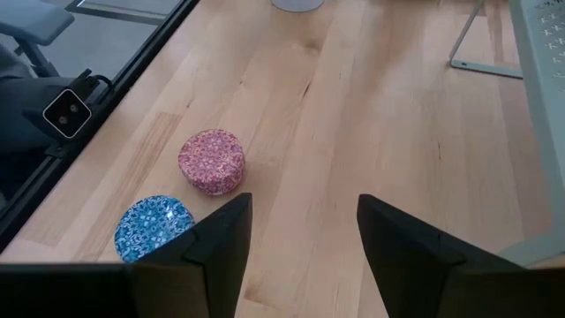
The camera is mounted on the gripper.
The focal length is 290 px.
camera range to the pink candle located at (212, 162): 27cm
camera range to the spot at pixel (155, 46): 43cm
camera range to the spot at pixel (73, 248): 27cm
